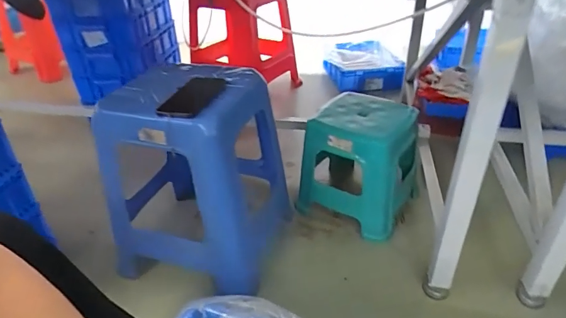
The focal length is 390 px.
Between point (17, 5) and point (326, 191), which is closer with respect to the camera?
point (326, 191)

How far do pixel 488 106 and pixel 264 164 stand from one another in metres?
0.531

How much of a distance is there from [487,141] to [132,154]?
2.737 ft

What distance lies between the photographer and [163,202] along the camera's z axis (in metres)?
1.173

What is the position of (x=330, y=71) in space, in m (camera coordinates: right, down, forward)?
(0.212, -0.388, 1.745)

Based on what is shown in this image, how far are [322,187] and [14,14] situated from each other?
6.664 feet

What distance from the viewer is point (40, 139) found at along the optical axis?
1634mm

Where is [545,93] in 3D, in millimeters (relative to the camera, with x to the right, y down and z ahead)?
(846, -210, 1261)

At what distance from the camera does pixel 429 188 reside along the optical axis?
1.143 meters

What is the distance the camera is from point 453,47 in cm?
144.1

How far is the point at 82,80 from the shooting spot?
4.912 ft

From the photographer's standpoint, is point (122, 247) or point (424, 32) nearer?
point (122, 247)

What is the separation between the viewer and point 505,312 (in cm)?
80.6

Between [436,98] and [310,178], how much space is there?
0.468 meters

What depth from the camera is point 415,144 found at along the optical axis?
0.973 meters

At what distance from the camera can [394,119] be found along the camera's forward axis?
0.946 metres

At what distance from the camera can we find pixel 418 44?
1.327 m

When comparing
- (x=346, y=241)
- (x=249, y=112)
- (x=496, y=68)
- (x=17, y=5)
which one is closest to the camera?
(x=496, y=68)

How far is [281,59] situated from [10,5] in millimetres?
1548

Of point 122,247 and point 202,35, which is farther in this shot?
point 202,35

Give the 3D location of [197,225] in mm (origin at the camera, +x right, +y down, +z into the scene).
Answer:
(-252, 196, 1157)

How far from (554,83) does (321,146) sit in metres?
0.848

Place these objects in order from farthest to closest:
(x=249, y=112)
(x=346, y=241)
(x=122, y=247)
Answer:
(x=346, y=241)
(x=122, y=247)
(x=249, y=112)
